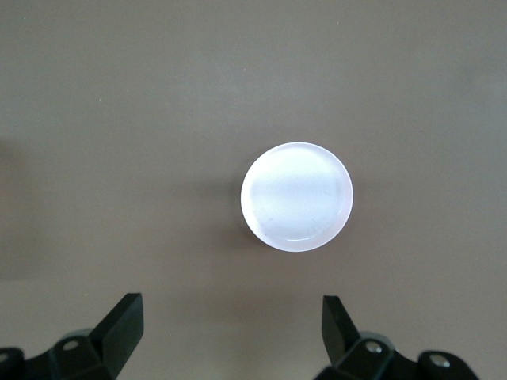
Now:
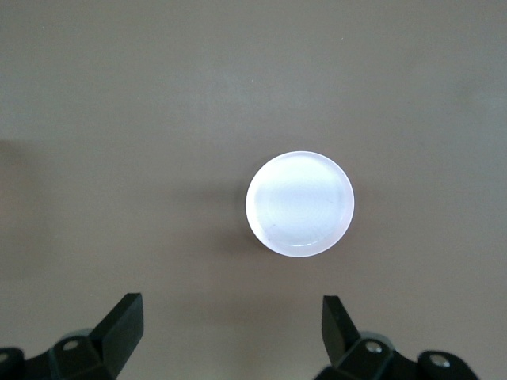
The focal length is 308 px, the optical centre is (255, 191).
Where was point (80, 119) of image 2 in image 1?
[67, 114]
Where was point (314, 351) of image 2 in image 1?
[314, 347]
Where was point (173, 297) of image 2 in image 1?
[169, 295]
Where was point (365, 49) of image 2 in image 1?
[362, 34]
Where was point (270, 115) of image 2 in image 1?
[264, 106]
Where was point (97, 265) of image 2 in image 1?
[90, 264]
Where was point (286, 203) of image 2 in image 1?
[282, 197]
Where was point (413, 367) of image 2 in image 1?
on the gripper
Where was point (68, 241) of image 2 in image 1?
[60, 240]
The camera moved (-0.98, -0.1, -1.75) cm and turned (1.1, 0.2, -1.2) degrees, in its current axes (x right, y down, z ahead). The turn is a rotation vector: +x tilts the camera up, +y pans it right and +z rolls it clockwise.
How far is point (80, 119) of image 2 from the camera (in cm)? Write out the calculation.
In image 1: (67, 114)
Lens distortion: small
Without the rotation = (67, 114) rotated by (-1.1, -0.2, 1.2) degrees = (68, 116)
Shift in x = 68 − 80 = -12 px
Pixels from centre = 68 − 255 = -187 px
Depth = (focal length × move right − pixels from centre × move ahead) ÷ shift = (308 × (-0.98) − (-187) × (-1.75)) ÷ (-12) = (-301.84 − 327.25) ÷ (-12) = -629.09 ÷ (-12) = 52.4 cm
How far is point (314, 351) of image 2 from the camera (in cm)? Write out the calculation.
In image 1: (314, 347)
Lens distortion: small
Without the rotation = (314, 347) rotated by (-1.1, -0.2, 1.2) degrees = (310, 356)
Shift in y = 356 − 351 = 5 px, too small to triangulate
Depth by eye ≈ 59.1 cm
